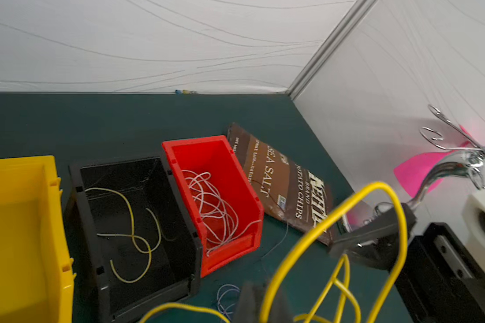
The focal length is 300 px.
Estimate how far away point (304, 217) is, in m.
0.592
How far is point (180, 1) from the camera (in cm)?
50.0
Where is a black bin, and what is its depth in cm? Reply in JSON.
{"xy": [142, 179], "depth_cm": 43.7}
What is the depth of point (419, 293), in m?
0.254
